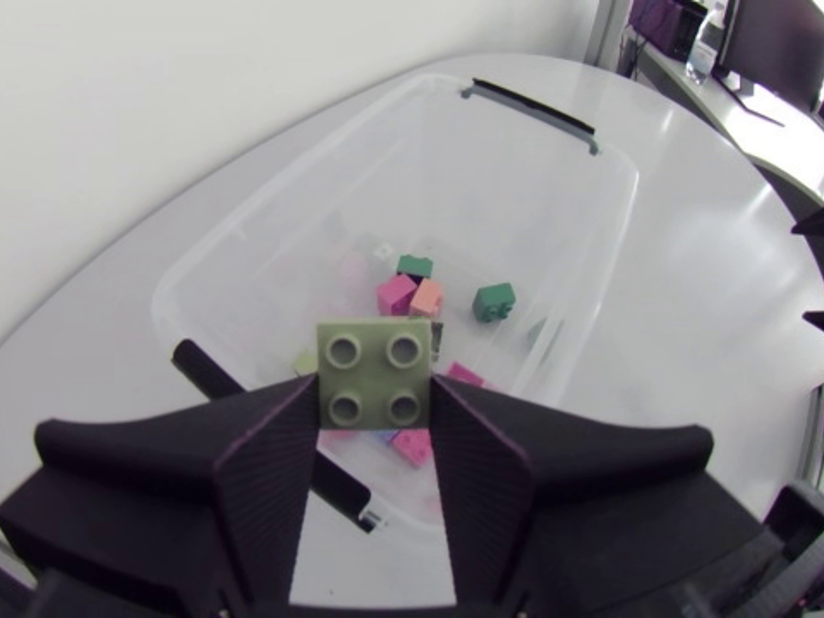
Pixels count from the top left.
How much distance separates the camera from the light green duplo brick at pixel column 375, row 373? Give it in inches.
4.2
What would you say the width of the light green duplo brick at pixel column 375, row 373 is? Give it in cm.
3.1
